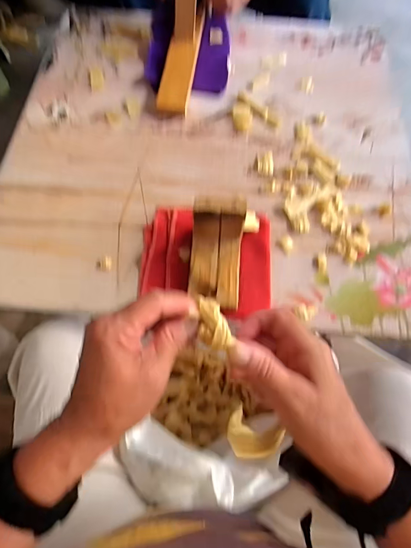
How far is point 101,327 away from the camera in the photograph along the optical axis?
0.244 m

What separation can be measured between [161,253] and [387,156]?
0.375 meters

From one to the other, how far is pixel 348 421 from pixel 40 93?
0.653 metres

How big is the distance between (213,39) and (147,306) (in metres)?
0.615

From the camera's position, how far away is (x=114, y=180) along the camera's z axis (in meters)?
0.531

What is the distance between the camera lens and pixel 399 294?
1.510 ft

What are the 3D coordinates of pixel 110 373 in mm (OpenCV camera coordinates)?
(-62, 65, 240)

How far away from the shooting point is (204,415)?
69.7 centimetres

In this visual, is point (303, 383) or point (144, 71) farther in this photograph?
point (144, 71)

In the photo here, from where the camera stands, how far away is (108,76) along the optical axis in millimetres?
625

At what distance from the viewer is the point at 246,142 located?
22.19 inches

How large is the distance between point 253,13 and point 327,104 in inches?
10.65

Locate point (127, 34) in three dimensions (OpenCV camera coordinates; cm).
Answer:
(-14.5, -44.3, 67.7)

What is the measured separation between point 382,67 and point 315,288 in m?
0.477

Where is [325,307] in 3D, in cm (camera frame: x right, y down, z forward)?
(14.6, 4.1, 44.8)

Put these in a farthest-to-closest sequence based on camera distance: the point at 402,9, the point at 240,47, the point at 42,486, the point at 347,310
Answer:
the point at 402,9, the point at 240,47, the point at 347,310, the point at 42,486

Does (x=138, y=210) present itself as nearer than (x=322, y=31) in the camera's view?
Yes

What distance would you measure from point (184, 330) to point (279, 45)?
636 mm

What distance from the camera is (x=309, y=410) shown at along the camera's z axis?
241 mm

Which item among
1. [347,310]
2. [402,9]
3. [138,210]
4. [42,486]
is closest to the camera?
[42,486]

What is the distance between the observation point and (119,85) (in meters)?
0.616

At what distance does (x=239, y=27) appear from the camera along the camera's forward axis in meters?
0.692

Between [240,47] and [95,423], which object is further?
[240,47]
